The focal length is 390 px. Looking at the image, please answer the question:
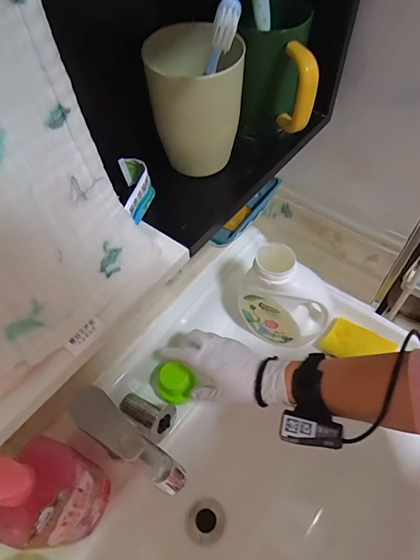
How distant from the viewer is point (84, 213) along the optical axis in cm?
28.1

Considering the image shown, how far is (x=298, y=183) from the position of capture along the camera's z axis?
575 mm

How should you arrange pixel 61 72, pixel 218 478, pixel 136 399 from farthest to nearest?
pixel 218 478 > pixel 136 399 > pixel 61 72

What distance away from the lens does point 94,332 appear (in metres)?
0.281

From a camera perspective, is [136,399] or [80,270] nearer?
[80,270]

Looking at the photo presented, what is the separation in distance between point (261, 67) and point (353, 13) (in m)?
0.092

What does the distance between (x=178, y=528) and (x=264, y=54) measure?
0.674 m

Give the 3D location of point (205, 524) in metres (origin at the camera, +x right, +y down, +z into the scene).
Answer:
(-0.008, 0.409, 0.646)

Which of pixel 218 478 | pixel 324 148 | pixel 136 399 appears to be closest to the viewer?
pixel 324 148

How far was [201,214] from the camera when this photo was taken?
40.3 centimetres

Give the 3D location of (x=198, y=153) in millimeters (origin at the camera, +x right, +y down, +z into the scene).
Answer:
(-10, -111, 336)

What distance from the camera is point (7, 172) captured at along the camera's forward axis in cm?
22.1

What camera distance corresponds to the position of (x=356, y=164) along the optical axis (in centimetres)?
52.5

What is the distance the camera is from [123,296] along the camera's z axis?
301mm

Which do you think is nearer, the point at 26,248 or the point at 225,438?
the point at 26,248

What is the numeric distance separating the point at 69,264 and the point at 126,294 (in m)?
0.049

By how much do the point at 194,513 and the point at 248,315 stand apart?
345mm

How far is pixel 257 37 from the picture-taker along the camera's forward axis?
1.104ft

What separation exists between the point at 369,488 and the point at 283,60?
59.2 centimetres

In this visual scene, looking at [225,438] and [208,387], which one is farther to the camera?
[225,438]

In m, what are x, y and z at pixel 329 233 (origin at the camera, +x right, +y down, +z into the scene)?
(0.188, -0.074, 0.605)

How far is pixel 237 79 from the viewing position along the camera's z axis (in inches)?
12.05

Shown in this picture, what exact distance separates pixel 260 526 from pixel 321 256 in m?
0.458
